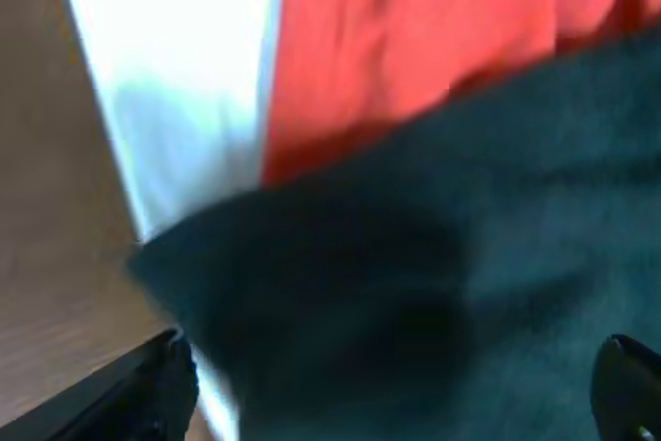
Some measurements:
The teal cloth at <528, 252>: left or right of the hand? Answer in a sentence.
Pretty sure it's right.
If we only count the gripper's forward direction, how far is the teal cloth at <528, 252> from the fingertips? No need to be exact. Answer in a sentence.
It's 0.04 m.
